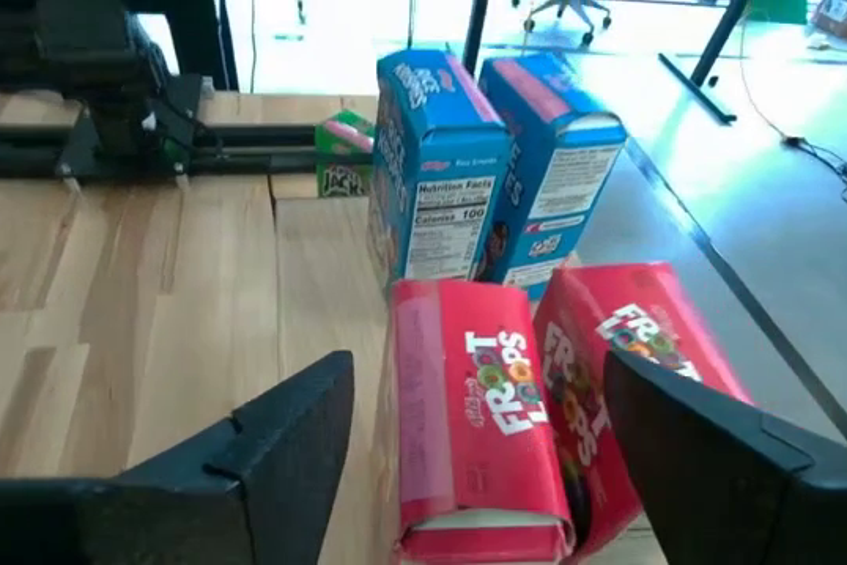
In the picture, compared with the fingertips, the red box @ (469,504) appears lower.
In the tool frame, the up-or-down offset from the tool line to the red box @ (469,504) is 2.4 cm down.
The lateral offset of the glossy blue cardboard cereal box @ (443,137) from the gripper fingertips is 0.8 cm left.
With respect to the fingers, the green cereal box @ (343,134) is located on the left.
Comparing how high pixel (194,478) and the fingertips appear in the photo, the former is lower.
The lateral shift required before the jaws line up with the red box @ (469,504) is 0.4 cm left.
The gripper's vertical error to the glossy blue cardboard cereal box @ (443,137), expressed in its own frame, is 3.8 cm up.
